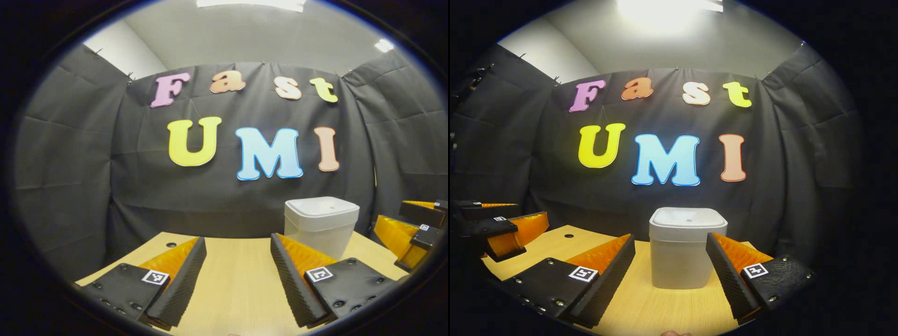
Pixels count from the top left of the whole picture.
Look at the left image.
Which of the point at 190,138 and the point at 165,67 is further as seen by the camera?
the point at 165,67

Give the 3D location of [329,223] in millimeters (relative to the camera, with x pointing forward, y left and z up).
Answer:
(300, -283, -168)

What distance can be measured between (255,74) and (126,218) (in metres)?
1.412

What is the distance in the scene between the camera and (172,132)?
824mm

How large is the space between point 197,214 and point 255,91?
0.903 m

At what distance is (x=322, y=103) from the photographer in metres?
0.768

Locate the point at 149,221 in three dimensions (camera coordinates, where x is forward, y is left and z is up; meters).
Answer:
(0.801, 0.475, -0.376)

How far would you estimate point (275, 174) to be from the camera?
754 millimetres

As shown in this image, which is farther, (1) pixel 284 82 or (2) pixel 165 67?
(2) pixel 165 67

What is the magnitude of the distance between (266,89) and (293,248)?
979mm

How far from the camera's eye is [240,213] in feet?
2.507

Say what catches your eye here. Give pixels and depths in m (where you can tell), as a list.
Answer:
- bare desk [235, 289]
- dark cloth wall [77, 163]
- bin [320, 226]: 0.305 m

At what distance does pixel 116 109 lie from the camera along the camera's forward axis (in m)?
0.862

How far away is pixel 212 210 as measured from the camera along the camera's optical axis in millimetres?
776

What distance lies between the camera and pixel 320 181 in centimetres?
73.2

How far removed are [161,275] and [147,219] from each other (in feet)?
2.996

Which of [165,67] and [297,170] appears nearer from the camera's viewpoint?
[297,170]

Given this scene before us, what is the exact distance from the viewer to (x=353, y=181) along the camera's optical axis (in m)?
0.710
